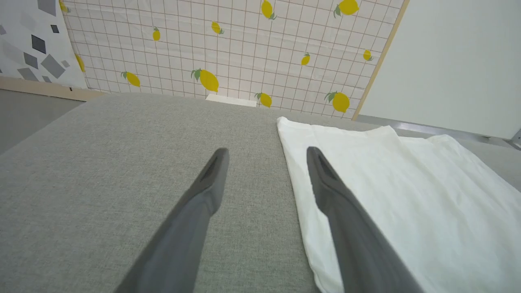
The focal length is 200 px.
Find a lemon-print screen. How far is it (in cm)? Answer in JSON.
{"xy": [228, 40], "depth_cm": 78.5}
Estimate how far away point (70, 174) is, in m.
0.210
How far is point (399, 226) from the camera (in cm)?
20.4
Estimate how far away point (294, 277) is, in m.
0.157
